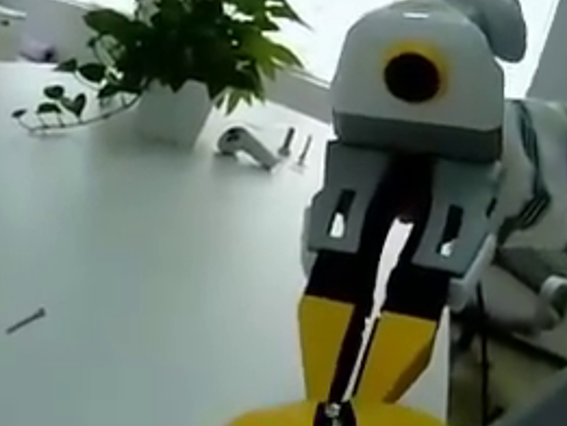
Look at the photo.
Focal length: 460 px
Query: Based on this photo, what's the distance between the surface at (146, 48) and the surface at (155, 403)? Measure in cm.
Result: 62.2 cm
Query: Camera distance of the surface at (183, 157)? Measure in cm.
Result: 79.0 cm
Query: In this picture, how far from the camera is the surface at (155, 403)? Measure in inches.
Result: 10.6 in
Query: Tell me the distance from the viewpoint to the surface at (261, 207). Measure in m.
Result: 0.690 m
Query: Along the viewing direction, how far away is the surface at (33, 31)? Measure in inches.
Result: 125.5 in
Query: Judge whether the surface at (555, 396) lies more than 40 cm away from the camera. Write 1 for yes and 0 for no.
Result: 0
